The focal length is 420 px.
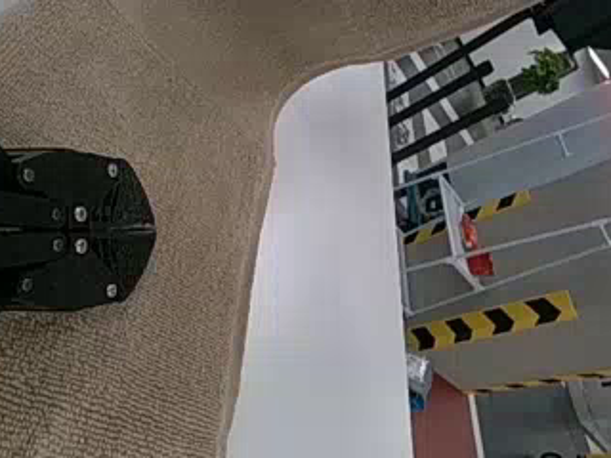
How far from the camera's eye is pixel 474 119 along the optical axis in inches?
81.13

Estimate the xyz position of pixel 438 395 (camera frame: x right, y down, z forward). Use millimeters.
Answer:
(733, 928, 2318)

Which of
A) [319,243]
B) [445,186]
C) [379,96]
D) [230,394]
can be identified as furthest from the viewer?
[445,186]

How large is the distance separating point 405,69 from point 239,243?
4.862 meters

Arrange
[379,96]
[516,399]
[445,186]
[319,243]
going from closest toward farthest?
[319,243]
[379,96]
[445,186]
[516,399]

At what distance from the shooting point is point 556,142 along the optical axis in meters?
2.208

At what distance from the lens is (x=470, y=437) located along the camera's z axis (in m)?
2.462

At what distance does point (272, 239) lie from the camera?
30.0cm

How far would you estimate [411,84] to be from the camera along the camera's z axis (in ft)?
6.792

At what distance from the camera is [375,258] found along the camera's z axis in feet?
1.342

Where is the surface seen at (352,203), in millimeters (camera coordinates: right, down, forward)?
(47, -26, 421)

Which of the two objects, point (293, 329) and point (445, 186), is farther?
point (445, 186)

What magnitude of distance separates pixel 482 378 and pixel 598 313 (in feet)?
2.696

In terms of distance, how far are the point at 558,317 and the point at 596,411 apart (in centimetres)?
480.6

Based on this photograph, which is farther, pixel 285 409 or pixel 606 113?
pixel 606 113

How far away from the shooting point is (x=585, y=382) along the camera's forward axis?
17.900ft

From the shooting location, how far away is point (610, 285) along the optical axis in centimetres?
170.4

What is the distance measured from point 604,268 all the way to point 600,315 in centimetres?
21.5

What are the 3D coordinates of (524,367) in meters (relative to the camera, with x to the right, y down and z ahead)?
(1.156, 0.735, 2.223)

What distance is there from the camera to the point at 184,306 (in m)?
0.220

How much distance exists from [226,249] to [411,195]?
2.574 metres

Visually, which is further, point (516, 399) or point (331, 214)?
point (516, 399)

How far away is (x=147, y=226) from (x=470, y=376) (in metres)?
2.569
